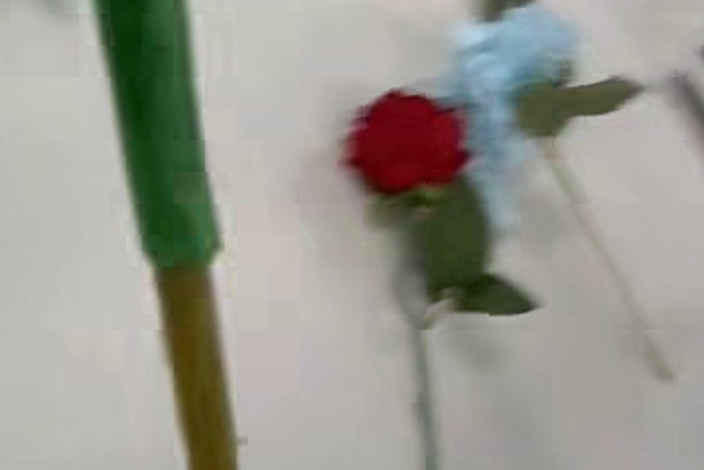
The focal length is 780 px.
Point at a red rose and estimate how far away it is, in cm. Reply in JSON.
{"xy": [395, 145], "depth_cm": 47.1}
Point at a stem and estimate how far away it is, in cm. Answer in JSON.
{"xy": [661, 368], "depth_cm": 60.5}
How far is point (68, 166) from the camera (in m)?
0.413
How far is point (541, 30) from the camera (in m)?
0.516
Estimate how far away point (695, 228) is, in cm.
72.5
